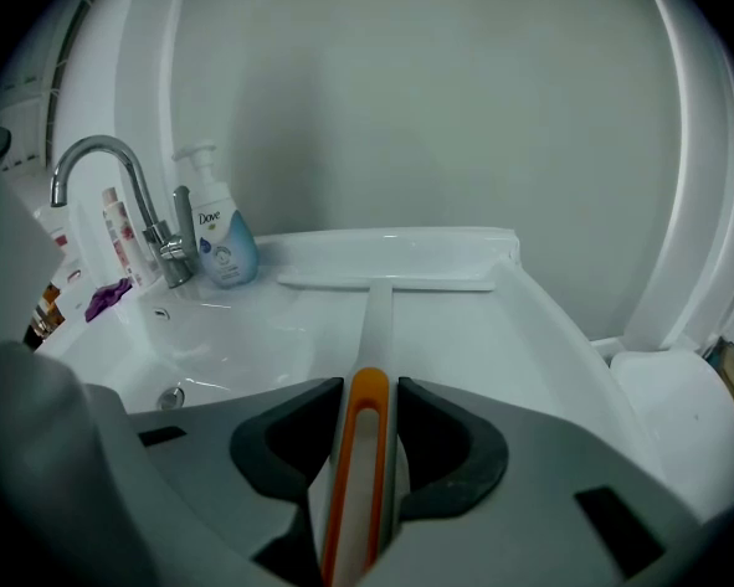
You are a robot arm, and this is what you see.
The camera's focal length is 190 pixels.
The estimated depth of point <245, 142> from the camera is 27 centimetres.
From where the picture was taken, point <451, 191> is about 28 centimetres away.
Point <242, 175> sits 31 centimetres from the camera.
